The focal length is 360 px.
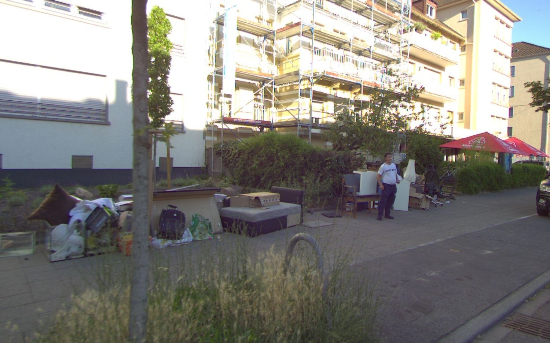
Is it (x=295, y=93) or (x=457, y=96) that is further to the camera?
(x=457, y=96)

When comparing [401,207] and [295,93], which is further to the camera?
[295,93]

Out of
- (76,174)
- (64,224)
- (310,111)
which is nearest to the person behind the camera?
(64,224)

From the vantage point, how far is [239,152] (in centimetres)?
1331

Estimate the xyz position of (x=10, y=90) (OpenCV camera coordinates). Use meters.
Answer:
(-7.24, -2.13, 10.07)

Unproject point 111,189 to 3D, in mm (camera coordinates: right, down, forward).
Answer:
(-3830, 401, 8640)

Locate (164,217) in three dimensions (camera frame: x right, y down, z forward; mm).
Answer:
(-1701, 685, 5674)

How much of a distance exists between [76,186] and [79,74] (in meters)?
3.99

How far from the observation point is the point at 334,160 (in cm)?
966

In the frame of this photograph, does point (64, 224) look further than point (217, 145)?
No

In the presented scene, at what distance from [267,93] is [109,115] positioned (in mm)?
7914

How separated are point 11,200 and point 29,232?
219 centimetres

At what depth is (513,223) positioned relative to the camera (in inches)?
331

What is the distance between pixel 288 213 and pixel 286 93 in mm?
11042

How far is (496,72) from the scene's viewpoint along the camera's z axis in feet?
102

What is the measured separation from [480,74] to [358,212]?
85.2 ft

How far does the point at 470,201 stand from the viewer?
12202 millimetres

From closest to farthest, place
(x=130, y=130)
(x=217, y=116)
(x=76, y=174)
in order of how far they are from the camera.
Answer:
(x=76, y=174) → (x=130, y=130) → (x=217, y=116)

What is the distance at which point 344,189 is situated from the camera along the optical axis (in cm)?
886

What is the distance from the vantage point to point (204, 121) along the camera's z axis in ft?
50.2

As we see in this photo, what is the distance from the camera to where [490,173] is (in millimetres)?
15890

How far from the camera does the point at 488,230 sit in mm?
7514

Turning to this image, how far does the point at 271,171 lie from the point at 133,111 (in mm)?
4921
